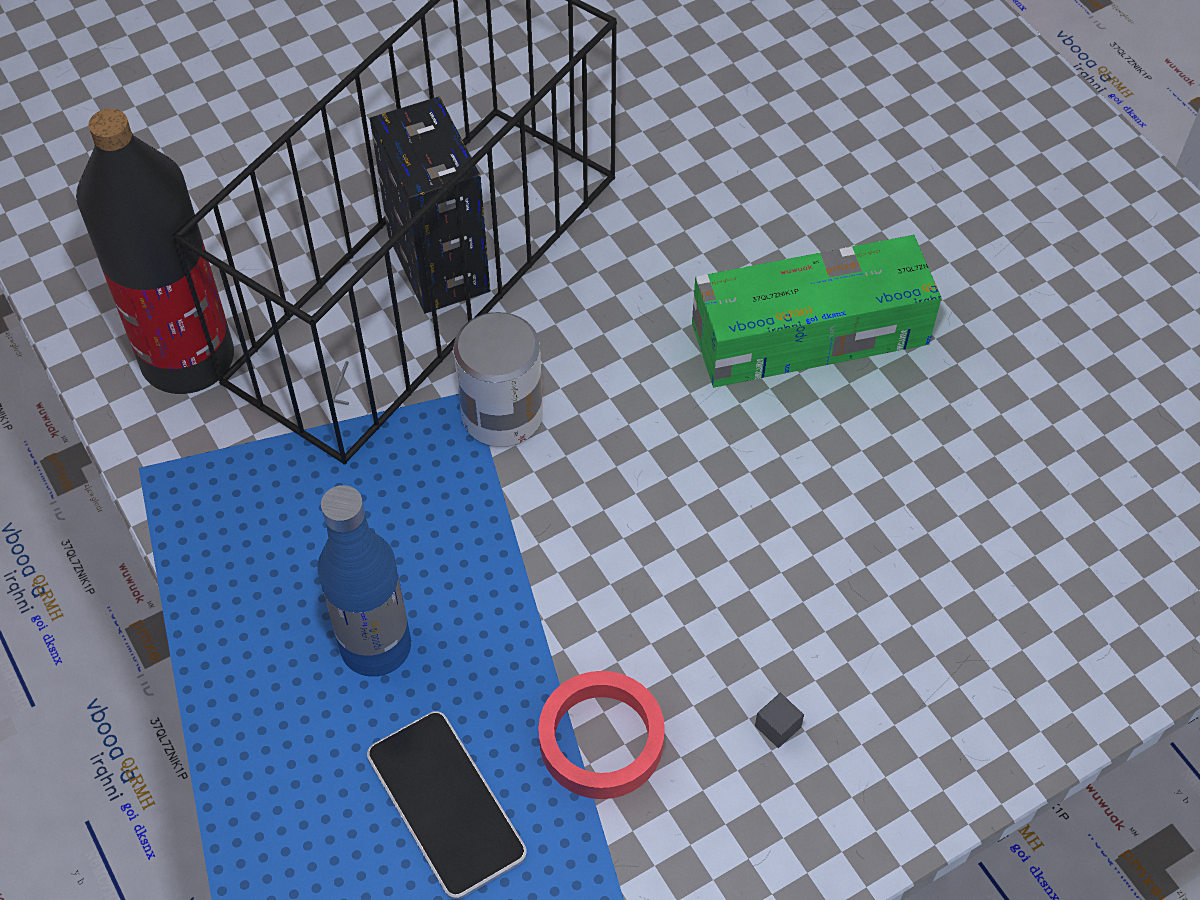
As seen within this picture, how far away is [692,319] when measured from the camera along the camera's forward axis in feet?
5.410

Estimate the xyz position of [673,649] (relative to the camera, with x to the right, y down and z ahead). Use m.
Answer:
(0.062, 0.167, 1.475)

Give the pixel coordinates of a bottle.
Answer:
[147, 260]

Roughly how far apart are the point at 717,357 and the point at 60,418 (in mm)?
1190

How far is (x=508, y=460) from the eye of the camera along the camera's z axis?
157.5 centimetres

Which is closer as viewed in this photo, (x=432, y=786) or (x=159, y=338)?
(x=432, y=786)

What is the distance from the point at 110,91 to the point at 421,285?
0.447m

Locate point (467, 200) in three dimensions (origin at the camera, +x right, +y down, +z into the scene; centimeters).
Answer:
(-11.7, -22.0, 155.6)

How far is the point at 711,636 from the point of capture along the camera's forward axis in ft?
4.861

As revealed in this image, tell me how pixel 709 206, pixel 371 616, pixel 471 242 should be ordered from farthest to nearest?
1. pixel 709 206
2. pixel 471 242
3. pixel 371 616

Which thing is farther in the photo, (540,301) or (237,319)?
(540,301)

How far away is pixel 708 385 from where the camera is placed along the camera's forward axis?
1619 mm

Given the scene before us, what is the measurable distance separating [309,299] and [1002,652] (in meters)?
0.715

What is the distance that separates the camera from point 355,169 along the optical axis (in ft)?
5.774

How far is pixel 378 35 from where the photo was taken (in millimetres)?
1861

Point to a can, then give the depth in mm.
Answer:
[499, 378], 1491 mm

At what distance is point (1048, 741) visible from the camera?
56.33 inches

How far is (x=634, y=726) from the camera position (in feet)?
4.717

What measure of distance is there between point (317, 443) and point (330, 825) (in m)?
0.356
